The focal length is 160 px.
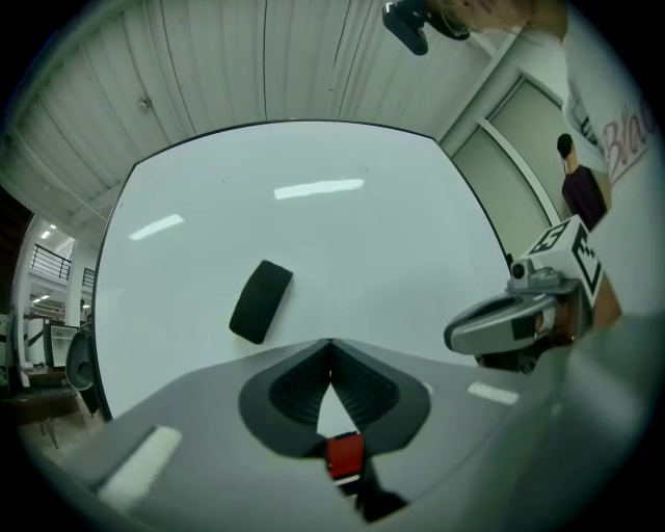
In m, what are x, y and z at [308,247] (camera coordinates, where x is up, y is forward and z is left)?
(0.027, 0.244, 0.039)

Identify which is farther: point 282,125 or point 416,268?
point 282,125

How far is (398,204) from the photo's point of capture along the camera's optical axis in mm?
308

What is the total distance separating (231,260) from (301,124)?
1.385ft

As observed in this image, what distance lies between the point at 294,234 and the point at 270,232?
0.039m

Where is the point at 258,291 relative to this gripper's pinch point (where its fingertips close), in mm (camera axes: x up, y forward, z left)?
(18, 89, 109)

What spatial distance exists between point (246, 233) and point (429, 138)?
718 mm

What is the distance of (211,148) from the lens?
0.920ft

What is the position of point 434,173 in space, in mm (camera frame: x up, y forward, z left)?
(275, 380, -304)

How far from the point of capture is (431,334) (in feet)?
0.777

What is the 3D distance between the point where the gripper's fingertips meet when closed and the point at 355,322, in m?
0.119

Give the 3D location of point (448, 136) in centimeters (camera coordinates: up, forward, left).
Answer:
(152.0, 128.2, -136.3)

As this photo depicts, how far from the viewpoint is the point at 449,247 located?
0.301m

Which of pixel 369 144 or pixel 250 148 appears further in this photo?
pixel 369 144

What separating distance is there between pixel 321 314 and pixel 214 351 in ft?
0.540

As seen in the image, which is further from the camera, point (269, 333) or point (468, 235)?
point (468, 235)

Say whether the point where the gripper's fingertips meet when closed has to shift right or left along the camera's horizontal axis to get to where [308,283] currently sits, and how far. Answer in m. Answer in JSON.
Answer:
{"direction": "left", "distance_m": 0.044}

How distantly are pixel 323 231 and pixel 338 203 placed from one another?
2.70 inches

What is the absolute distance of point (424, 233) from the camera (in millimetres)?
298

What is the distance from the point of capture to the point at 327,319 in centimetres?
21.6

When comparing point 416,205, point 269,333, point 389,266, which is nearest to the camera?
point 269,333

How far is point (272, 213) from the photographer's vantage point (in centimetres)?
25.1

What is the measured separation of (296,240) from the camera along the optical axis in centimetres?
24.4

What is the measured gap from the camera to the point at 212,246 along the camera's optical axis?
216mm

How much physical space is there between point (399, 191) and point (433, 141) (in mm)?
419

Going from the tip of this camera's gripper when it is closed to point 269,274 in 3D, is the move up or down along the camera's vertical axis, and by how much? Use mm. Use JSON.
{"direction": "up", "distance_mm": 40}

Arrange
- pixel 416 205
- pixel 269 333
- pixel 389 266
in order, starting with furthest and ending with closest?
1. pixel 416 205
2. pixel 389 266
3. pixel 269 333
